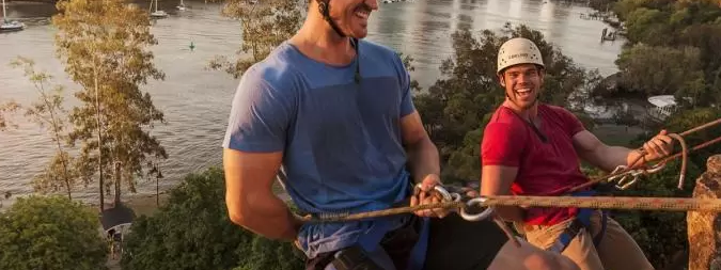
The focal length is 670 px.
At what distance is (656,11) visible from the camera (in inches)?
2549

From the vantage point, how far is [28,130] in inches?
1116

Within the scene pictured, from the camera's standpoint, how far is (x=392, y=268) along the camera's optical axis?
259 cm

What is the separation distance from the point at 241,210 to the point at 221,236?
11628 millimetres

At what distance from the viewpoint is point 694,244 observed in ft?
18.4

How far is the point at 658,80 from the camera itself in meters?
43.1

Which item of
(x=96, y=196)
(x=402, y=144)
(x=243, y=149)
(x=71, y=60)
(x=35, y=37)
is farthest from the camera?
(x=35, y=37)

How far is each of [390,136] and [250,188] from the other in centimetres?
62

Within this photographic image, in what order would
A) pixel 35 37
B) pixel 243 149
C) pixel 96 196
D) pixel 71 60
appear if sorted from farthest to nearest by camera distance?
pixel 35 37 > pixel 96 196 > pixel 71 60 > pixel 243 149

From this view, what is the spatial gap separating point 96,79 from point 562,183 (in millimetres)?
20333

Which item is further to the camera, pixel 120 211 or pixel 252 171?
pixel 120 211

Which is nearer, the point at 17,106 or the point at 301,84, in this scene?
the point at 301,84

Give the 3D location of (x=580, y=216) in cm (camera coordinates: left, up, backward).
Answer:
(-121, -45, -365)

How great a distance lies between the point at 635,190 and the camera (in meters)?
14.8

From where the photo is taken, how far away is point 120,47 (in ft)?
69.5

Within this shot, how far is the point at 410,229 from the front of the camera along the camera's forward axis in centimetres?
264

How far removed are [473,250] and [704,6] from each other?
66008mm

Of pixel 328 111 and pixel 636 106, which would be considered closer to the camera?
pixel 328 111

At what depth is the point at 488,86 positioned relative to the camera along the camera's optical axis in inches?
1151

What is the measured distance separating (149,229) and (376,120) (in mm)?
13112

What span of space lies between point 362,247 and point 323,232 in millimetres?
173

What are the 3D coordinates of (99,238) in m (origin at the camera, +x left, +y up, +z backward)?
(6.59, -2.62, -16.79)

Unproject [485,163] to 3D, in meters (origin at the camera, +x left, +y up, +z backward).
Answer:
(-0.68, -0.16, -3.59)
